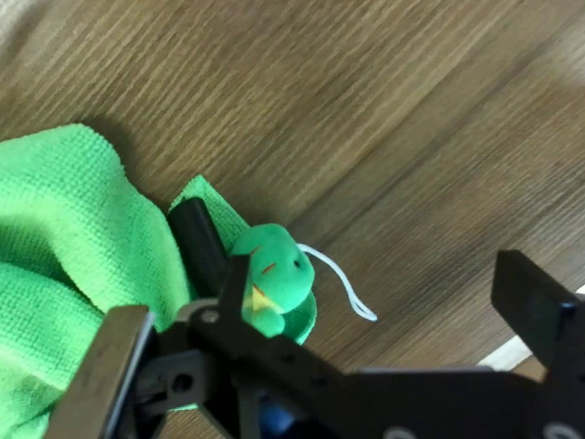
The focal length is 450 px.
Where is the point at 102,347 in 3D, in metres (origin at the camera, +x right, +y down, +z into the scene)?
(-0.044, 0.029, 0.104)

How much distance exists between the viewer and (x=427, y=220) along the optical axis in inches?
8.78

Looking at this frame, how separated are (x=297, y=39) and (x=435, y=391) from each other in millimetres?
142

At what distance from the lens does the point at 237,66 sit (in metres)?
0.182

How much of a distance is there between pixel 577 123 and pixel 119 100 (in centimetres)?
20.7

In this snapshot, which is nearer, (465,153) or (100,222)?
(100,222)

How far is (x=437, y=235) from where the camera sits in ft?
0.748

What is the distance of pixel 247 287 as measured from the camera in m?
0.135

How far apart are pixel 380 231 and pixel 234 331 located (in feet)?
0.420

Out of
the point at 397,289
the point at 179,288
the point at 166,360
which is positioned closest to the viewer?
the point at 166,360

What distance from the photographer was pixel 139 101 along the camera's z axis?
183mm

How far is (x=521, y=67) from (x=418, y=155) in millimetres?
57

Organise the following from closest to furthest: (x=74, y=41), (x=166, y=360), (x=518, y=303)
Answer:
(x=166, y=360) < (x=518, y=303) < (x=74, y=41)

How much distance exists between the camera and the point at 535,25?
0.614 ft

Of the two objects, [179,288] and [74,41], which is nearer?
[74,41]

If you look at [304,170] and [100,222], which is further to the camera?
[304,170]

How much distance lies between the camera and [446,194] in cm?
21.8

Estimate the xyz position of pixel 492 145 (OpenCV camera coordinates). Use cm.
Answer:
(9.4, -3.5, 20.9)

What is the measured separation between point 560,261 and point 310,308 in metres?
0.143

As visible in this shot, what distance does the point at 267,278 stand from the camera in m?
0.179

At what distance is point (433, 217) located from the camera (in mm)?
223

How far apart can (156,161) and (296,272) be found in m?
0.077

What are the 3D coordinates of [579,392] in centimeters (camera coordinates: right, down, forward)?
(5.1, 3.1, 7.9)
